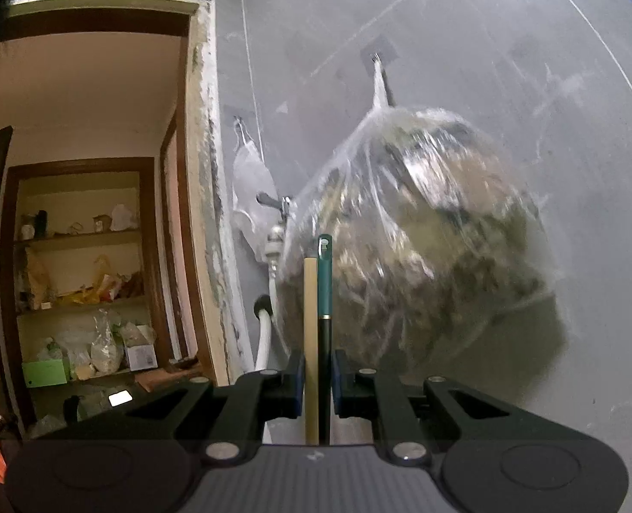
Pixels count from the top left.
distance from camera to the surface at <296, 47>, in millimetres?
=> The distance from the camera to the surface at <296, 47> is 525mm.
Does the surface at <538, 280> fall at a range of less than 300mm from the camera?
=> Yep.
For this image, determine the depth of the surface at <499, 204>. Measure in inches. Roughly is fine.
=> The distance from the camera to the surface at <499, 204> is 7in.
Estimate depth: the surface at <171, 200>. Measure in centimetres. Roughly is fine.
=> The surface at <171, 200> has a depth from the camera of 136cm.
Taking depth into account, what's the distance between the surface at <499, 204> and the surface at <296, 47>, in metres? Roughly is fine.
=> From the surface at <499, 204> to the surface at <296, 47> it is 0.53m.
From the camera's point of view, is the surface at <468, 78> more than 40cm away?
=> Nope.
